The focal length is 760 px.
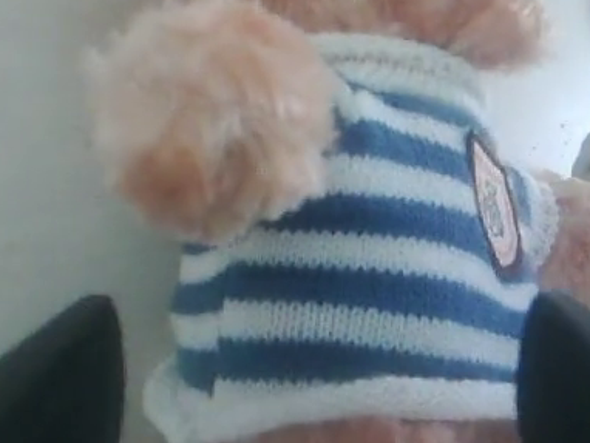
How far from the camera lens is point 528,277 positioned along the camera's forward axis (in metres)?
0.210

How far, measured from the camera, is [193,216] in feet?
0.460

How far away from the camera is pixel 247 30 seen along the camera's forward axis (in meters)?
0.139

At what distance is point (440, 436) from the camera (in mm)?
158

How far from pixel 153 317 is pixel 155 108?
11.3 cm

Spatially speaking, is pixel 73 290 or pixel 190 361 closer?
pixel 190 361

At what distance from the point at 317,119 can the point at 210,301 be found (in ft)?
0.175

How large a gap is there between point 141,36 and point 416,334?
3.35 inches

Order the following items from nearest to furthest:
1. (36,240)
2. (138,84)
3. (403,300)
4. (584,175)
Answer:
(138,84) < (403,300) < (36,240) < (584,175)

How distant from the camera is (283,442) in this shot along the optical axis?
159 millimetres

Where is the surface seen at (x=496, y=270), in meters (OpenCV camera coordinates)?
(0.051, 0.013, 0.193)

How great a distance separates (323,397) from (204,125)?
0.063m

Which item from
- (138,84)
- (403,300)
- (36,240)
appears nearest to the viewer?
(138,84)

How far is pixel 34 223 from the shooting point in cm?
22.4

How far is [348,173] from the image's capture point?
0.172 m

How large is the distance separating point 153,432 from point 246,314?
2.69 inches

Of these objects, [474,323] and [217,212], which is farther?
[474,323]

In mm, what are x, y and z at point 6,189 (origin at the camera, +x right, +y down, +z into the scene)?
(-83, -10, 224)

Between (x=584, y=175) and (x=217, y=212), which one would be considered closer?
(x=217, y=212)

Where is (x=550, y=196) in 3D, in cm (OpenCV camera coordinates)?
(8.9, -0.9, 26.2)

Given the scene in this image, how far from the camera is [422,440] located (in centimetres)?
15.5

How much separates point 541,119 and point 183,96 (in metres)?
0.309

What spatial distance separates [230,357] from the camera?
170 mm
